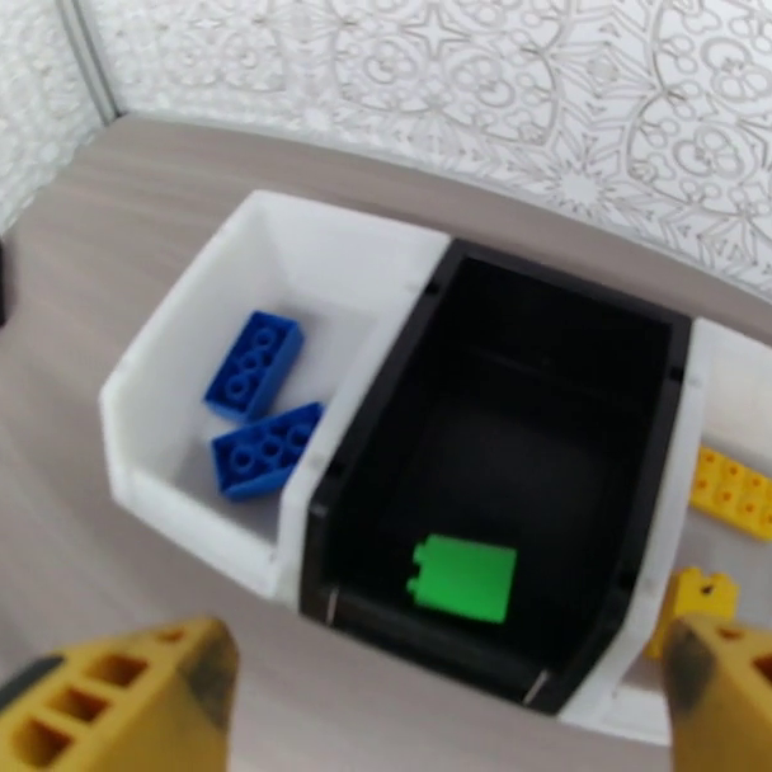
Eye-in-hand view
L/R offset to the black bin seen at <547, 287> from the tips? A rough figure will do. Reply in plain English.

The horizontal offset in the image from the tool tip to the black bin seen at <547, 287> is 4 centimeters right.

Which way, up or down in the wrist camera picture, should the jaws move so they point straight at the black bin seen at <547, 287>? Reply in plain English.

In the wrist camera image, pointing straight at the black bin seen at <547, 287> requires the gripper to move up.

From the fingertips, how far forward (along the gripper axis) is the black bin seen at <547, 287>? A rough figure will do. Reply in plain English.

The approach depth from the fingertips to the black bin seen at <547, 287> is about 17 centimeters.

